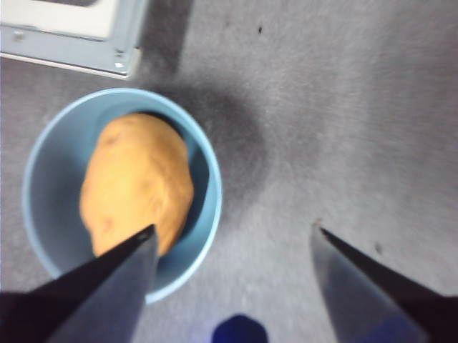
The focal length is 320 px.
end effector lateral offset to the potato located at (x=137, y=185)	left: 54 millimetres
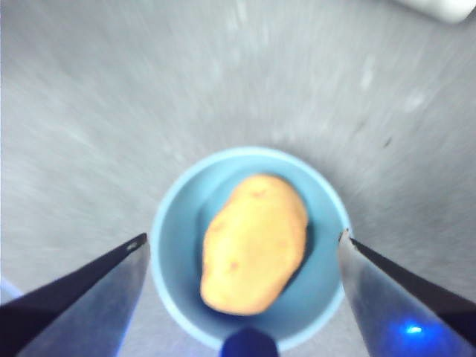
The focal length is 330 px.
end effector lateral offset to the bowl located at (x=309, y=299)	right: 42 millimetres
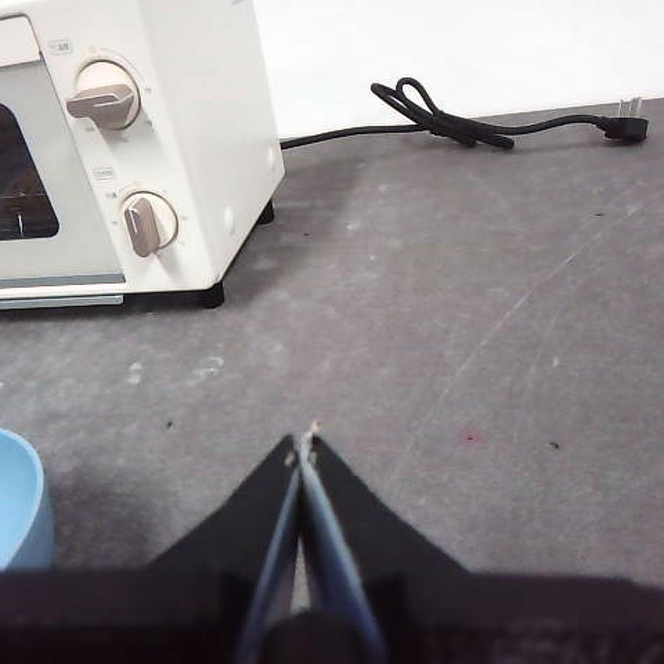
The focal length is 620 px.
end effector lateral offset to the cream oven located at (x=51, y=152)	left: 149 millimetres
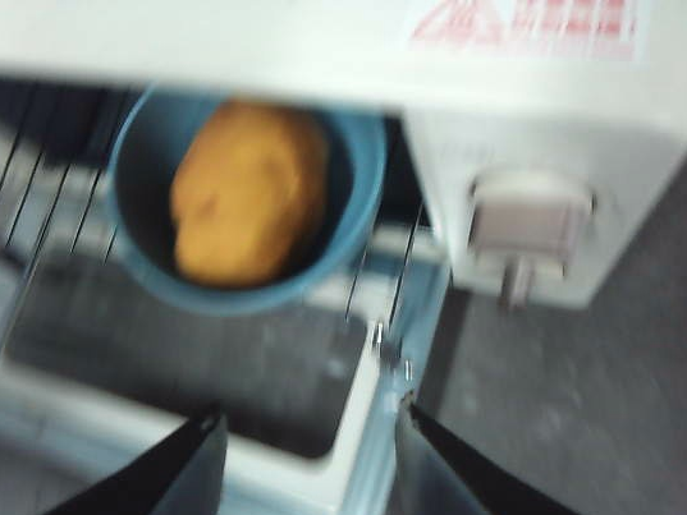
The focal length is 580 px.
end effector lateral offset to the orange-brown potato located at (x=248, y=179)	left: 24 millimetres
